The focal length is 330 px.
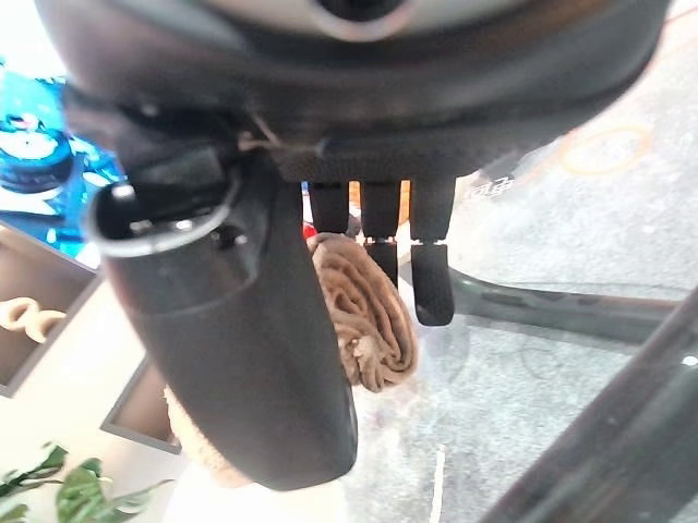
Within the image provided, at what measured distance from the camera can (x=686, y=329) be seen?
0.155 meters

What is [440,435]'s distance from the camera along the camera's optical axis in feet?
2.046

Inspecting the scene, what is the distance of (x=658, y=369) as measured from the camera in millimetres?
158

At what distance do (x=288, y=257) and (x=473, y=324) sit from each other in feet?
2.386

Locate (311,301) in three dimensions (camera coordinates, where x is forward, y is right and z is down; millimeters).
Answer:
(77, -9, 7)

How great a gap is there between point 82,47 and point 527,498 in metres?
0.238

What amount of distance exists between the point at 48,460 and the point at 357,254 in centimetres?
141.6

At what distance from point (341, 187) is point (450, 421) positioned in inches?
24.30

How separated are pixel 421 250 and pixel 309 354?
71mm

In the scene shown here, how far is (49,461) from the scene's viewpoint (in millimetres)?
1006

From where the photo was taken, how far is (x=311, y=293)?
7.7cm

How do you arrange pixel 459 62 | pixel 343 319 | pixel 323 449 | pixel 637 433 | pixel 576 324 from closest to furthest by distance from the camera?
1. pixel 459 62
2. pixel 323 449
3. pixel 343 319
4. pixel 637 433
5. pixel 576 324

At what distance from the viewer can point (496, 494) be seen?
1.602 feet

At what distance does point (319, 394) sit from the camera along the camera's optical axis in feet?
0.277

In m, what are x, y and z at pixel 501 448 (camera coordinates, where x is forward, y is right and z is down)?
(0.523, 0.243, 0.281)

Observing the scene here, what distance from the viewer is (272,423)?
0.265 ft

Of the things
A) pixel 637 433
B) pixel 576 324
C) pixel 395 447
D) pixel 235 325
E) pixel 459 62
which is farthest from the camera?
pixel 395 447

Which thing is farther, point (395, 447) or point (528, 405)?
point (395, 447)

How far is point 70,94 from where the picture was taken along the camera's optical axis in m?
0.050

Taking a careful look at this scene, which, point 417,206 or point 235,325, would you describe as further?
point 417,206

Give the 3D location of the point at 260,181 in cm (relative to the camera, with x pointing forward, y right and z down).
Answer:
(6.1, -1.6, -1.7)

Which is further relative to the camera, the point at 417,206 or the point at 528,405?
the point at 528,405
